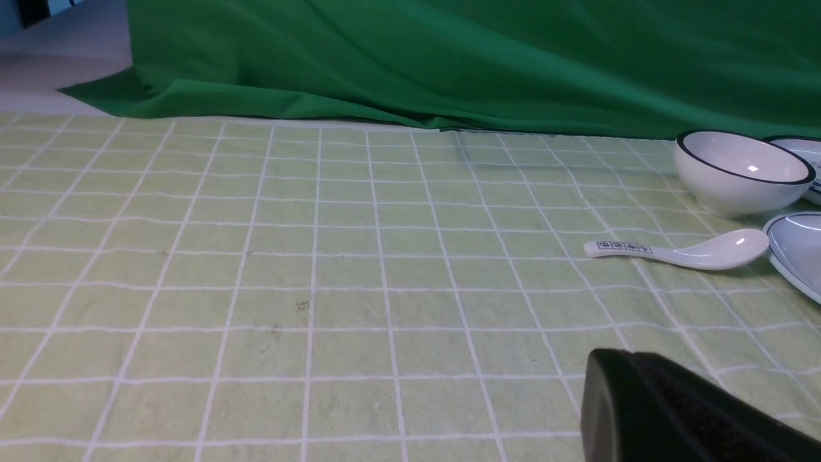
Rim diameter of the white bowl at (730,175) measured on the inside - 105 millimeters
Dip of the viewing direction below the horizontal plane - 31 degrees
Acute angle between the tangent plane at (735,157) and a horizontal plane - 44 degrees
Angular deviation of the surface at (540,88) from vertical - 5 degrees
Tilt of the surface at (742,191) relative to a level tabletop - 71 degrees
